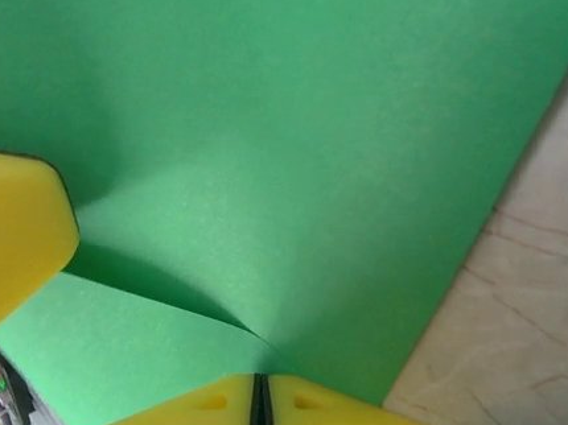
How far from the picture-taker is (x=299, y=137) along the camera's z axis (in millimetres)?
64

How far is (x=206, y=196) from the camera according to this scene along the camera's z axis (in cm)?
7.8

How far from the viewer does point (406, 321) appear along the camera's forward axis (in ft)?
0.217

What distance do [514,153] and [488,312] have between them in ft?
0.060

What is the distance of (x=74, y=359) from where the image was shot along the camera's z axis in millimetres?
116

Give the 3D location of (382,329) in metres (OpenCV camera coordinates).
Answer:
(0.013, 0.015, 0.069)

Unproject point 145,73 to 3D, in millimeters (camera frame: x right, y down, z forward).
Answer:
(-20, -20, 72)

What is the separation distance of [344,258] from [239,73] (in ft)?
0.089

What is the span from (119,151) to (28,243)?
0.020 metres

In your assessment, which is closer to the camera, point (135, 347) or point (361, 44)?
point (361, 44)

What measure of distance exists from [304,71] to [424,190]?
0.019 metres

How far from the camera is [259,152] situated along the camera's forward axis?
6.9cm

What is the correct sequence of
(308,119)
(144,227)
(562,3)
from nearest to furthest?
(562,3)
(308,119)
(144,227)

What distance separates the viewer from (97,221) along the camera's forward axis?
3.51 inches

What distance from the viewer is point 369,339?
0.072 meters

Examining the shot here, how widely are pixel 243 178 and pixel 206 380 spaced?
46mm

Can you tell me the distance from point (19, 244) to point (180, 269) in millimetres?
27

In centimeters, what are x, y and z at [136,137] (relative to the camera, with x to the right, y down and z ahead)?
(-2.3, -1.1, 7.8)

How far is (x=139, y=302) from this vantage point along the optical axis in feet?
0.320

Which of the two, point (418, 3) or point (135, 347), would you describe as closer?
point (418, 3)

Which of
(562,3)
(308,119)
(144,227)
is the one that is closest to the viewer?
(562,3)

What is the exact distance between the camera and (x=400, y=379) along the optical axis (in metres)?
0.071

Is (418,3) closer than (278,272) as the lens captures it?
Yes
